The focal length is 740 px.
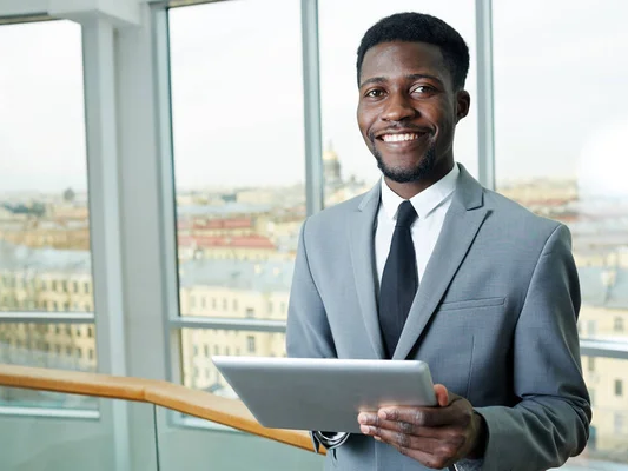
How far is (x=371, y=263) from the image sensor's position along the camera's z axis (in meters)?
1.29

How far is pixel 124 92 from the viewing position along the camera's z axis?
17.7ft

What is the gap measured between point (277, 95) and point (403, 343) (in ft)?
13.2

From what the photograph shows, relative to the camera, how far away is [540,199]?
433cm

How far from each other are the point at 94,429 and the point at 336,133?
2.75 metres

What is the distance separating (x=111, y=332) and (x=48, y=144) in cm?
146

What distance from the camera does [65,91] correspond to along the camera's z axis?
17.7 feet

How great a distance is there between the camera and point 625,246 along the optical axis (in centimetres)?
409

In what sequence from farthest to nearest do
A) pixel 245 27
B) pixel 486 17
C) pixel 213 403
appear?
pixel 245 27 → pixel 486 17 → pixel 213 403

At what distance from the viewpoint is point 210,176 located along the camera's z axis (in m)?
5.32

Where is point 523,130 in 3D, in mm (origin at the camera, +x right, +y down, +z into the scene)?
(1240, -623, 4326)

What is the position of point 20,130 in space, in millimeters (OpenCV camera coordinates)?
(-2174, -782, 5505)

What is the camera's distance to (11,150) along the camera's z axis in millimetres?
5527

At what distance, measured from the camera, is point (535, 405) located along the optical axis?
1.14 metres

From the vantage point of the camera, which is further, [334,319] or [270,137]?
[270,137]

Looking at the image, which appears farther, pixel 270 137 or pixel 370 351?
pixel 270 137

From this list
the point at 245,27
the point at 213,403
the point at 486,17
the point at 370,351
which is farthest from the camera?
the point at 245,27

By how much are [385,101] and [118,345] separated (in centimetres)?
458

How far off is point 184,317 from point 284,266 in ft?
2.96

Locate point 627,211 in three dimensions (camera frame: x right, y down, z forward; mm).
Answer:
(1753, -135, 4080)

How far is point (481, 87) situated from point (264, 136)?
1558mm

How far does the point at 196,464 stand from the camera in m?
2.42

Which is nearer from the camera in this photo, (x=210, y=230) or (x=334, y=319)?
(x=334, y=319)
